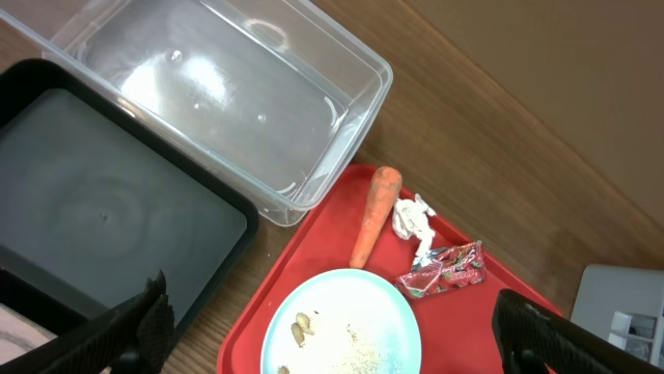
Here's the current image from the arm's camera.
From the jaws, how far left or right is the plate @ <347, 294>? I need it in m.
right by 0.016 meters
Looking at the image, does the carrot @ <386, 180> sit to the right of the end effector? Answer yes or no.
yes
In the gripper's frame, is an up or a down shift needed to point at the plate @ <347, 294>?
down
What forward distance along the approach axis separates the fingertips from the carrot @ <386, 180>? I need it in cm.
roughly 28.6 centimeters
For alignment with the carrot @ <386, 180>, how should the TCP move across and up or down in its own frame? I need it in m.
right by 0.062 meters and down by 0.092 meters
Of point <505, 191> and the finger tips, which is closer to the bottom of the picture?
the finger tips
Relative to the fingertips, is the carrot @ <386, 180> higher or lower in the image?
higher
